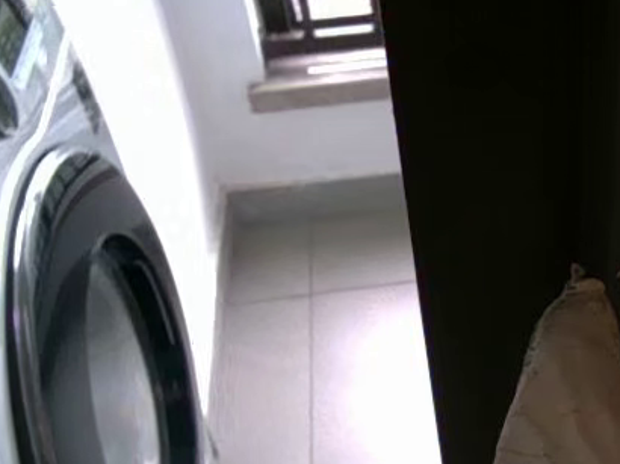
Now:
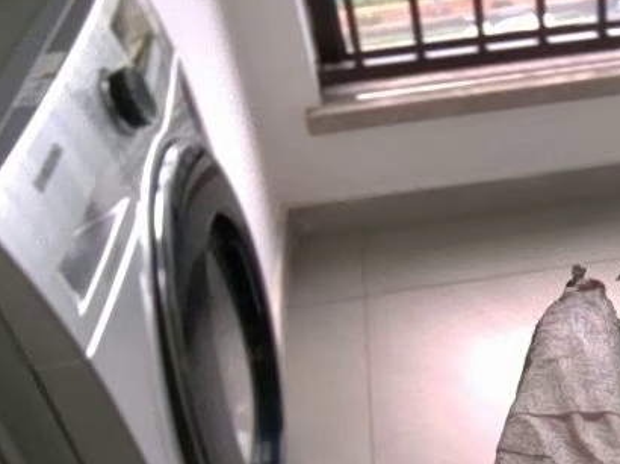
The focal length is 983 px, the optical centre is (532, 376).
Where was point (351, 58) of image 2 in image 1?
[300, 27]
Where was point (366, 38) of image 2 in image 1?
[317, 5]
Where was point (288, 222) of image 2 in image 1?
[227, 208]
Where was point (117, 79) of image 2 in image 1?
out of view
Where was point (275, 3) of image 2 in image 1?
out of view
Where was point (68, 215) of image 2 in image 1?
out of view
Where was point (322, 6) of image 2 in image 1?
out of view
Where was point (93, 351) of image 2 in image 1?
out of view
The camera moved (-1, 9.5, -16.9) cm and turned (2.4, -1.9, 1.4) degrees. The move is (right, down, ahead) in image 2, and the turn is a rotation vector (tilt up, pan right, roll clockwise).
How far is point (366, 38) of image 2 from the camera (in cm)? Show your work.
Match in image 1: (317, 5)
Lens distortion: small
Corrected for the turn = (317, 5) rotated by (-2.4, 1.9, -1.4) degrees = (346, 58)
Shift in x = 346 - 366 = -20 px
Pixels from centre = 346 - 532 = -186 px
Depth = (focal length · move right - pixels from centre · move ahead) / shift = (983 · (-1) - (-186) · (-16.9)) / (-20) = (-983 - 3143.4) / (-20) = -4126.4 / (-20) = 206.3 cm
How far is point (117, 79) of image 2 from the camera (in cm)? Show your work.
Match in image 1: out of view, so can't triangulate
Depth ≈ 86.8 cm
